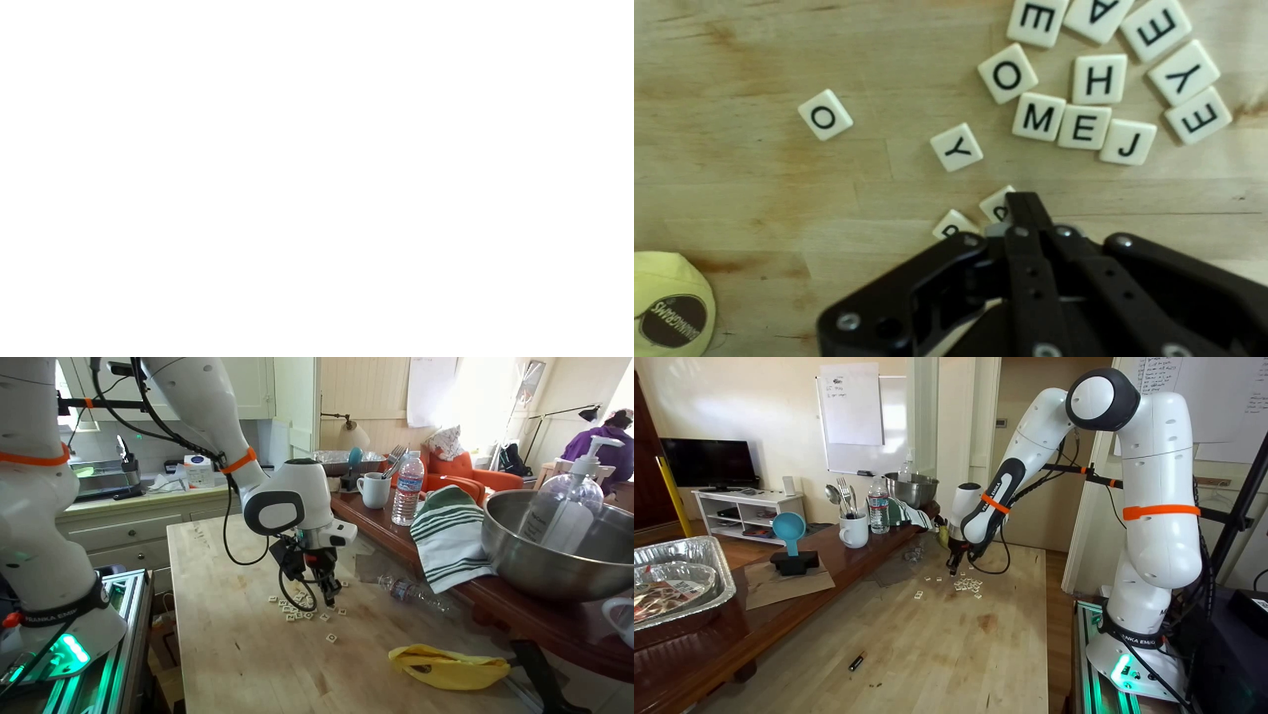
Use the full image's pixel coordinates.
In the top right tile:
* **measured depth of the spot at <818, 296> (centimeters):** 23.1
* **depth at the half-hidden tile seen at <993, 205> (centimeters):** 18.0
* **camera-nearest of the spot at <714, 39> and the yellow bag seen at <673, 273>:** spot at <714, 39>
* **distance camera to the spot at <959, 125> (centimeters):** 16.0
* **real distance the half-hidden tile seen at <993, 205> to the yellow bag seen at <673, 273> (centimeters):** 18.3
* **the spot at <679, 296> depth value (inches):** 8.2
